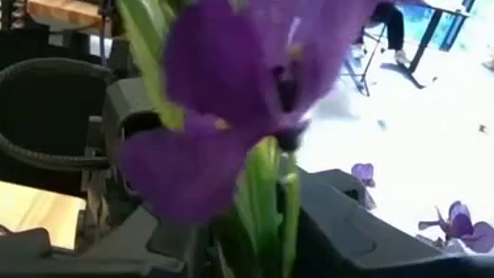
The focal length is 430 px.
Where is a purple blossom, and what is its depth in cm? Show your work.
Location: (252, 54)
Endpoints: (169, 37), (303, 117)
Size in the image = sqrt((303 - 169)^2 + (117 - 37)^2) = 156 px
True size: about 2.5 cm
Distance = focal length * true size / size in the image = 430 * 2.5 / 156 = 6.9 cm
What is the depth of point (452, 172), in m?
2.642
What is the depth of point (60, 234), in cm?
57.7
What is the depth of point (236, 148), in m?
0.070
